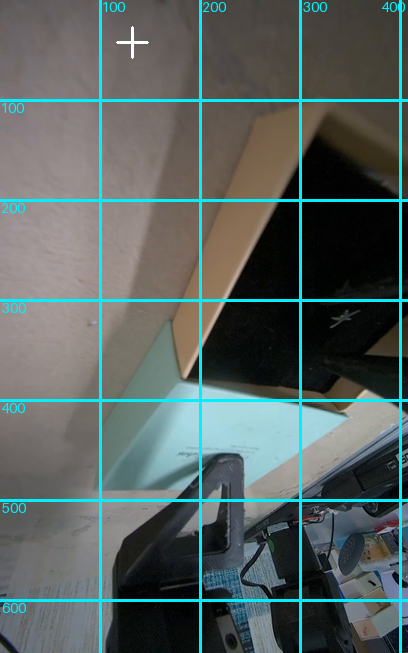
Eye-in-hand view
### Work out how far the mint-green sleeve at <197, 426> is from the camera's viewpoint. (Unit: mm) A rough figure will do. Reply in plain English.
That's 98 mm.

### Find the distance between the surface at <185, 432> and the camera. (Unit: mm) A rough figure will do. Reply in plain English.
Close to 99 mm.

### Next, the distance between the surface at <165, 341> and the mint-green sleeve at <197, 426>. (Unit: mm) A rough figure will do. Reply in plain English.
About 39 mm apart.

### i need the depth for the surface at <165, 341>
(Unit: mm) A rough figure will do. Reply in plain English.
It's about 98 mm away.

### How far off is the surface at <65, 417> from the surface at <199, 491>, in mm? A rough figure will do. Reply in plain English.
I get 81 mm.

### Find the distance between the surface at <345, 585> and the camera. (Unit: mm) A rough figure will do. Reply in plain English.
711 mm or so.

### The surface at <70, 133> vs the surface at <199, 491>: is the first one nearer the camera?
Yes.

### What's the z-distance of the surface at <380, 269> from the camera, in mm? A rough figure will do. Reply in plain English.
Approximately 64 mm.

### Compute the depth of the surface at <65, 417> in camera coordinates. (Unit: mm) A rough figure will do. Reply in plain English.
It's about 133 mm away.

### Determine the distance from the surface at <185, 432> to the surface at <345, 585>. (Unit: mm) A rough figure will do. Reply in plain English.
It's about 1056 mm.

